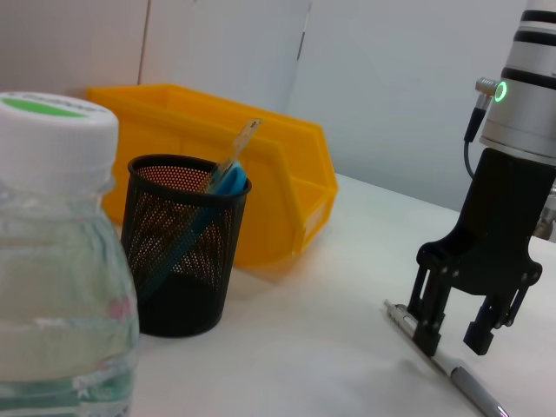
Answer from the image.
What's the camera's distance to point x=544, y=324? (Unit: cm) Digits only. 50.4
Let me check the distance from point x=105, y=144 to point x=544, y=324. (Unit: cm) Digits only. 49.4
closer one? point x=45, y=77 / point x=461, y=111 point x=45, y=77
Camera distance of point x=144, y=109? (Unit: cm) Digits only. 45.6
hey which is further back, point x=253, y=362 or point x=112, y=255 point x=253, y=362
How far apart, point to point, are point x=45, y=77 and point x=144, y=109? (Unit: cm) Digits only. 8.5
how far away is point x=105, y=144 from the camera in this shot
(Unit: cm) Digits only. 13.1
